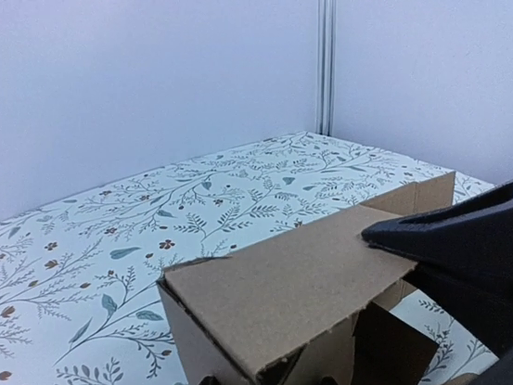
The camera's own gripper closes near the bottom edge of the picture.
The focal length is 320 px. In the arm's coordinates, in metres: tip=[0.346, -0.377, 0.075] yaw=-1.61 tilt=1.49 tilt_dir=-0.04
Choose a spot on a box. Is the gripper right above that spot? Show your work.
Box: at (286, 313)
Spot straight below the gripper: (267, 381)
Error right in the image: about 0.005 m
Error up in the image: about 0.002 m
Image right, in the arm's axes = (cos(yaw), sin(yaw)) = (cos(-1.61), sin(-1.61)) = (-0.039, -0.999)
Image up, in the arm's axes = (-sin(yaw), cos(yaw)) = (0.999, -0.039)
Move = error right * image right + error up * image up = 0.005 * (-0.039, -0.999) + 0.002 * (0.999, -0.039) = (0.002, -0.005) m
New position = tip + move = (0.346, -0.377) + (0.002, -0.005) = (0.348, -0.382) m
Distance to move = sqrt(0.002^2 + (-0.005)^2) = 0.005 m
Lined up (within 0.02 m)? 0.005 < 0.02, so yes
